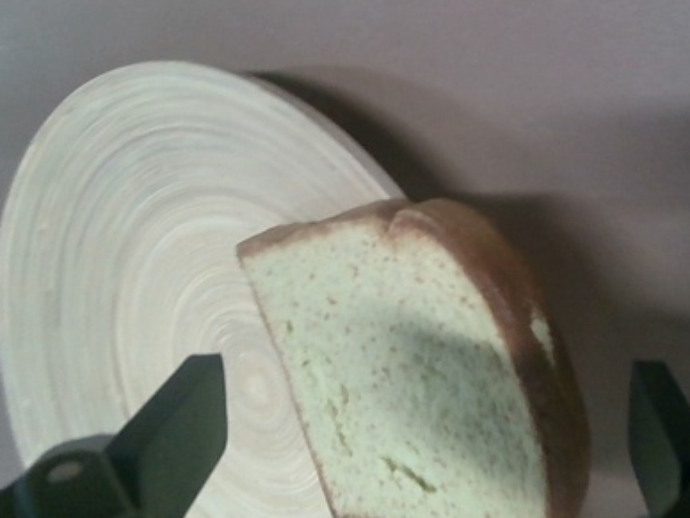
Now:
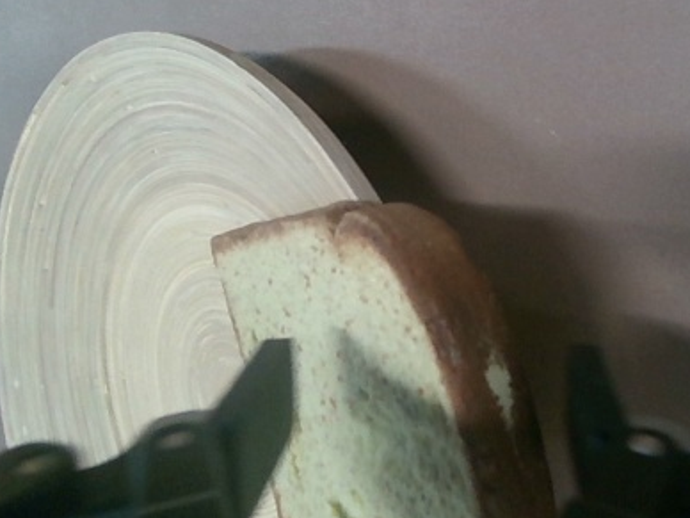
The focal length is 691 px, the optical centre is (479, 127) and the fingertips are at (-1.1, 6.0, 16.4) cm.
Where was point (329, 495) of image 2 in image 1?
[382, 451]
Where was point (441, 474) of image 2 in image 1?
[499, 409]
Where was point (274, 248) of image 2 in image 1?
[317, 246]
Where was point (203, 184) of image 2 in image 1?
[215, 196]
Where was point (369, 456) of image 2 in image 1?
[424, 409]
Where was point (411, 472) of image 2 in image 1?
[470, 414]
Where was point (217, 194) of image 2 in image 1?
[231, 205]
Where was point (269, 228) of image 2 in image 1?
[311, 230]
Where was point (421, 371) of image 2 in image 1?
[478, 331]
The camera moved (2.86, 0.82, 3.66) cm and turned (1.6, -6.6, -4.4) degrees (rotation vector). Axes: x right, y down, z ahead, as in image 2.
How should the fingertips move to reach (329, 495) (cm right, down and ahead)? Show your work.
Match in image 1: (382, 451)
Lens distortion: small
Corrected for the turn = (382, 451) rotated by (-1.6, 6.6, 4.4) degrees = (436, 466)
Parallax in x = 436 − 329 = 107 px
Pixels from centre = 436 − 479 = -43 px
Depth = (focal length × move right − pixels from centre × move ahead) / parallax = (691 × 2.86 − (-43) × 3.66) / 107 = (1976.26 − (-157.38)) / 107 = 2133.64 / 107 = 19.9 cm
Right of the camera ≈ -4.4 cm
Down from the camera ≈ 10.7 cm
Offset = (right, down, depth) − fingertips = (-4.4, 10.7, 19.9) − (-1.1, 6.0, 16.4) = (-3.3, 4.7, 3.5) cm
Would closing now pinch that exact spot? no
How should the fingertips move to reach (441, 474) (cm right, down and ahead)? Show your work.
Match in image 1: (499, 409)
Lens distortion: small
Corrected for the turn = (499, 409) rotated by (-1.6, 6.6, 4.4) degrees = (557, 438)
Parallax in x = 557 − 441 = 116 px
Pixels from centre = 557 − 479 = 78 px
Depth = (focal length × move right − pixels from centre × move ahead) / parallax = (691 × 2.86 − 78 × 3.66) / 116 = (1976.26 − 285.48) / 116 = 1690.78 / 116 = 14.6 cm
Right of the camera = (x − centre x) × depth / focal length = (441 − 479) × 14.6 / 691 = -0.8 cm
Down from the camera = (y − centre y) × depth / focal length = (474 − 127) × 14.6 / 691 = 7.3 cm
Offset = (right, down, depth) − fingertips = (-0.8, 7.3, 14.6) − (-1.1, 6.0, 16.4) = (0.3, 1.3, -1.8) cm
Would closing now pinch that exact spot? maybe
